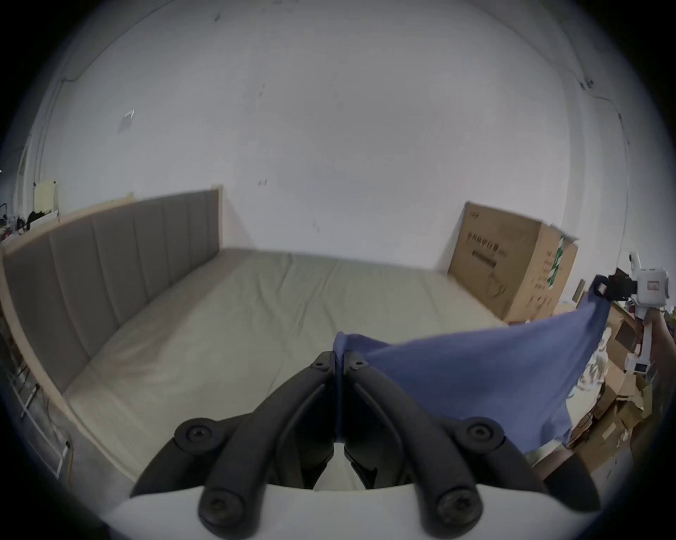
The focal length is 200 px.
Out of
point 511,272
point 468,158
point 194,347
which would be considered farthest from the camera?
point 468,158

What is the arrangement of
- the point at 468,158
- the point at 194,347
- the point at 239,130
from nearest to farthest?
the point at 194,347, the point at 239,130, the point at 468,158

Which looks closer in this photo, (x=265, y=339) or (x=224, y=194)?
(x=265, y=339)

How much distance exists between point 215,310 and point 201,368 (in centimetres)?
24.6

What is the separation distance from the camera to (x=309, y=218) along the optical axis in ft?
3.694

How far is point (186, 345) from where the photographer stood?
413 mm

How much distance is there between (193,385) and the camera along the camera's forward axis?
318mm

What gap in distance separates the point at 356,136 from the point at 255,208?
0.709 metres

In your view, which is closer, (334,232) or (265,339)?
(265,339)

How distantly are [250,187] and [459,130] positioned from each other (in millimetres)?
1342

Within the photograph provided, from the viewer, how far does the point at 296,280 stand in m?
0.858

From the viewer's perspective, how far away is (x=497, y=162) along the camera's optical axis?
0.973 m

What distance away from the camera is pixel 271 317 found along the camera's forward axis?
0.596 m

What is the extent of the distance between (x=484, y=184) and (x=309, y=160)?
3.806 feet

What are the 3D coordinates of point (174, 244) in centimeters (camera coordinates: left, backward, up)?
(68.7, -65.4, 10.9)

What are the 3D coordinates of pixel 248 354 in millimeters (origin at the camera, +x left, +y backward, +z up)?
(227, -445, -212)

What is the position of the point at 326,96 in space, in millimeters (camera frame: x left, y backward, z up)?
(68, -846, 978)

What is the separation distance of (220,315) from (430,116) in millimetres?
1456

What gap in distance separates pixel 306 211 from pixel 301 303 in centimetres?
61.9

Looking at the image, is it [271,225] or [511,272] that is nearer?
[511,272]

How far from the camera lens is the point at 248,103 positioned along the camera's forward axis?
823 mm

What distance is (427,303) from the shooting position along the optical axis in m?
0.817

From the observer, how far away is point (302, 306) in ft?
2.242
